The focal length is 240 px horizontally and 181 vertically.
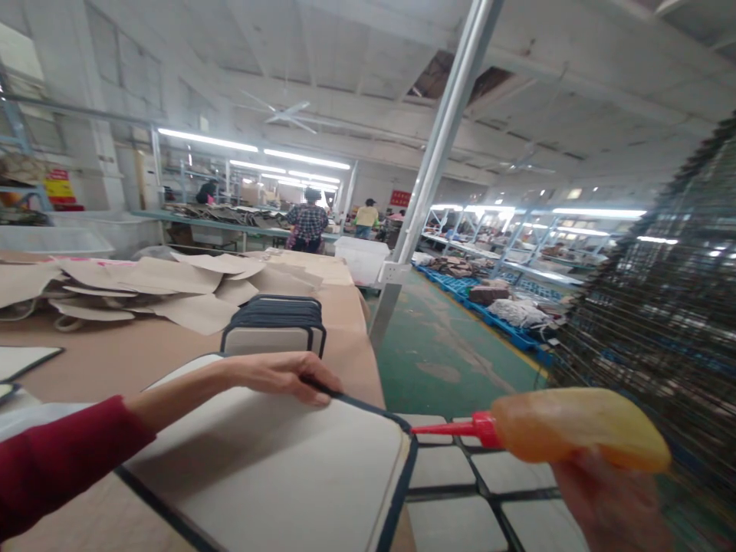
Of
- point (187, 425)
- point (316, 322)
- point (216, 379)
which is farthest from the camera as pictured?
point (316, 322)

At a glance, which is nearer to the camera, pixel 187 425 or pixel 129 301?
pixel 187 425

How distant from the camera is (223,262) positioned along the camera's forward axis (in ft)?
3.273

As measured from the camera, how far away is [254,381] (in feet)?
0.703

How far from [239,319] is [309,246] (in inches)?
112.88

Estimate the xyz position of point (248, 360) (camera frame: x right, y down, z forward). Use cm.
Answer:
(-11.3, 10.7, 22.5)

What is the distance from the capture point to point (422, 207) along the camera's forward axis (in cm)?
66.3

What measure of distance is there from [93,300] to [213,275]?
1.101ft

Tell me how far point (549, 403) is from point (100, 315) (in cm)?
107.3

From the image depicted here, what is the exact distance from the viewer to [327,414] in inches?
8.93

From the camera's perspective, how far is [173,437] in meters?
0.226

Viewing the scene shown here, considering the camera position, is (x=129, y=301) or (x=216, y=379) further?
(x=129, y=301)

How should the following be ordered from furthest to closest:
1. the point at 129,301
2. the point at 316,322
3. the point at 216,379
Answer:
the point at 129,301, the point at 316,322, the point at 216,379

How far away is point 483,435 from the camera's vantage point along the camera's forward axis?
190mm

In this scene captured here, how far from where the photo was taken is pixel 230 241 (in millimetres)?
4067

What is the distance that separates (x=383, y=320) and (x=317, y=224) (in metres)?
2.475

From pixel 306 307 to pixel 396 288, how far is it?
34.0 cm

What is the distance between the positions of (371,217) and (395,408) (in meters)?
5.602

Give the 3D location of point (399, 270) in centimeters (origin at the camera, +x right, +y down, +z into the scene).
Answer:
(9.5, -2.0, 72.8)

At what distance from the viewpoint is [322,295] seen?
1.277m

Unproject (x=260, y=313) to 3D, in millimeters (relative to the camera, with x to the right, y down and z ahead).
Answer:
(-201, 93, 449)

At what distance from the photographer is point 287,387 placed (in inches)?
8.74
